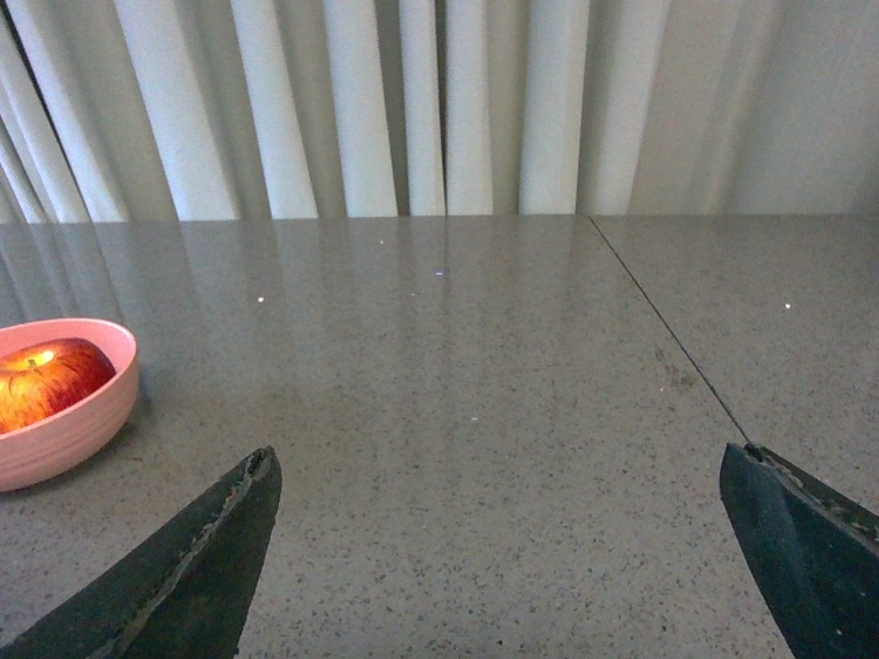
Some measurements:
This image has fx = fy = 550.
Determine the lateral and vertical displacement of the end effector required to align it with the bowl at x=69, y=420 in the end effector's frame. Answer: left 19.8 centimetres; down 10.7 centimetres
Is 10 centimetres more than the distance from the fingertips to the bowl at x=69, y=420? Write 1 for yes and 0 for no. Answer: 0
